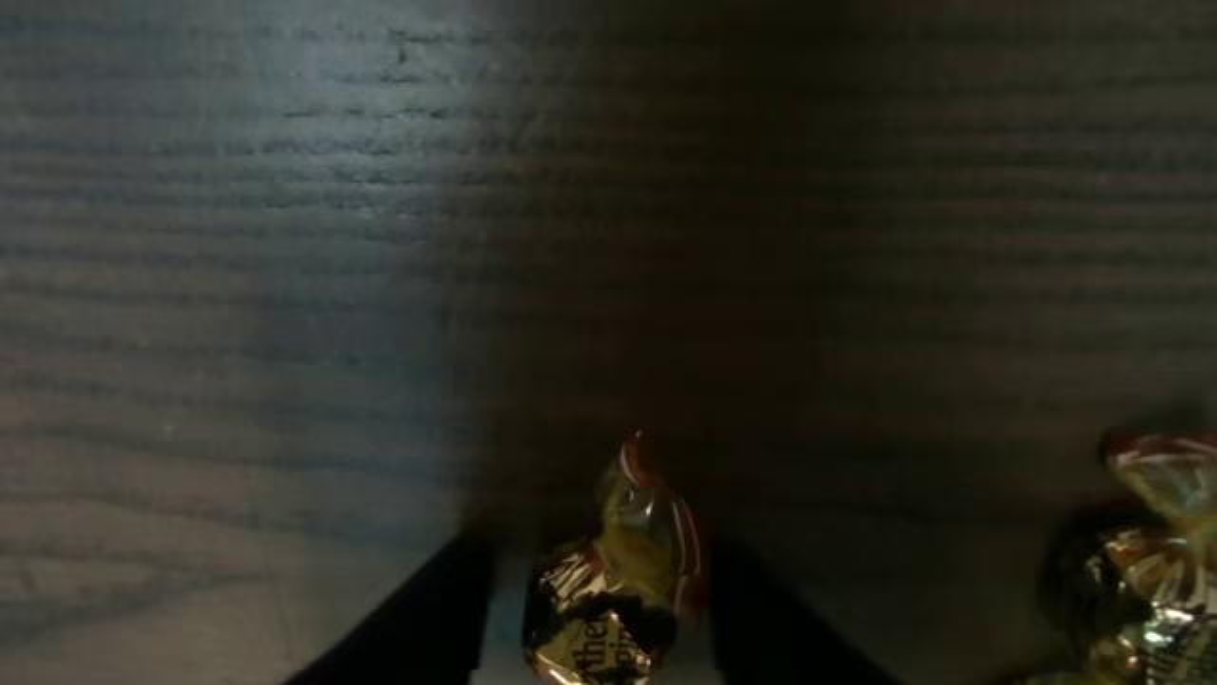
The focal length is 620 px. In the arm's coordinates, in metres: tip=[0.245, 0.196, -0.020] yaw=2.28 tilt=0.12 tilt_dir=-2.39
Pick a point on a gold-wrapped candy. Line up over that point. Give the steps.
Gold-wrapped candy: pixel (615, 583)
Spot straight below the gripper: (607, 539)
Error right in the picture ≈ 0.001 m
Error up in the picture ≈ 0.011 m (measured in the arm's xy plane; from this camera angle, the point appears below the landing spot)
Picture right, in the arm's axes = (cos(yaw), sin(yaw)) = (cos(2.28), sin(2.28)) = (-0.651, 0.759)
Picture up, in the arm's axes = (-sin(yaw), cos(yaw)) = (-0.759, -0.651)
Move = error right × picture right + error up × picture up = 0.001 × (-0.651, 0.759) + 0.011 × (-0.759, -0.651) = (-0.009, -0.006) m
Goal = tip + move = (0.245, 0.196) + (-0.009, -0.006) = (0.236, 0.190) m
Length of the move = √((-0.009)² + (-0.006)²) = 0.011 m
Lined up before moving (within 0.02 m)? 0.011 < 0.02, so yes
